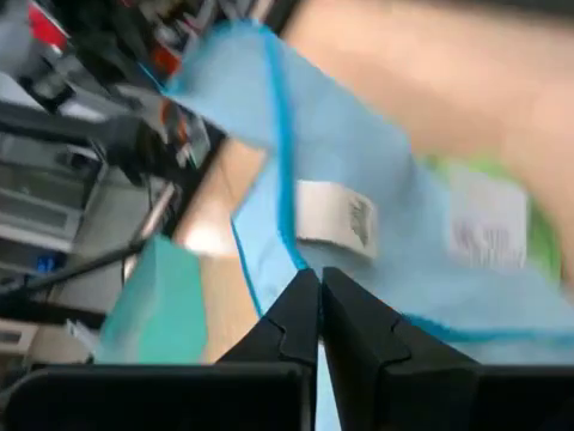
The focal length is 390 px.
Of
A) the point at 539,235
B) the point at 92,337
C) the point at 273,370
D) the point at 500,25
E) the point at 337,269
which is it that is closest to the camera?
the point at 273,370

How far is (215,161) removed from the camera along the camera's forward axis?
0.640m

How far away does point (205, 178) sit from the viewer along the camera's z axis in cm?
65.5

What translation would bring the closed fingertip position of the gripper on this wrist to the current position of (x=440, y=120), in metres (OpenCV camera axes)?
(0.104, -0.088, 0.175)

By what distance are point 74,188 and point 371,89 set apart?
234.07 inches

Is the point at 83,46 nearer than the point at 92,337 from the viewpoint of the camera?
Yes

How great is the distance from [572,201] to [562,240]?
2.0 cm

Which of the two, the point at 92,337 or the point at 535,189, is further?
the point at 92,337

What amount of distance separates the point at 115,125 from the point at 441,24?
1.560ft

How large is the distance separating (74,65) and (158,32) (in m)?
0.085

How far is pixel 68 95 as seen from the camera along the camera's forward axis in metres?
0.370

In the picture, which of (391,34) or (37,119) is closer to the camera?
(391,34)

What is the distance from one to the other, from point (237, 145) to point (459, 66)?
0.360 m

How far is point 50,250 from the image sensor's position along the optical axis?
17.298 feet

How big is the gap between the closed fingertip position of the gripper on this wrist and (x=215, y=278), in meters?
0.417

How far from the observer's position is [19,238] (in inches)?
199.52

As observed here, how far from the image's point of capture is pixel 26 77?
0.337 meters

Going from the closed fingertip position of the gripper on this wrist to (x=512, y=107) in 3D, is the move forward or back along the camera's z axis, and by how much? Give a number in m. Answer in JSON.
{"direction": "forward", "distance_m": 0.132}

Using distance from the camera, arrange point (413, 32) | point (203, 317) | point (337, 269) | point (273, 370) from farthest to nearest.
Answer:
point (203, 317) > point (413, 32) > point (337, 269) > point (273, 370)

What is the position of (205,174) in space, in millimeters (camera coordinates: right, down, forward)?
(-139, -70, 653)

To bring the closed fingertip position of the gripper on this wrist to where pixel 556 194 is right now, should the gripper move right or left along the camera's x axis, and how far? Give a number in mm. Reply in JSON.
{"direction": "right", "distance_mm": 134}

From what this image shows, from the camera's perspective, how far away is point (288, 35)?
1.824ft

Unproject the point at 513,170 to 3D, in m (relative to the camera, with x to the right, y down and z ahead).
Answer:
(0.133, -0.026, 0.228)

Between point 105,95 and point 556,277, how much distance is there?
0.395 meters

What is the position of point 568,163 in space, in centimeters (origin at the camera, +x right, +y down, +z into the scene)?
(14.9, -2.7, 20.6)

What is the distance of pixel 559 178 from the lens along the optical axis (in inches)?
8.16

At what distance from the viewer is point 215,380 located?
1.34 inches
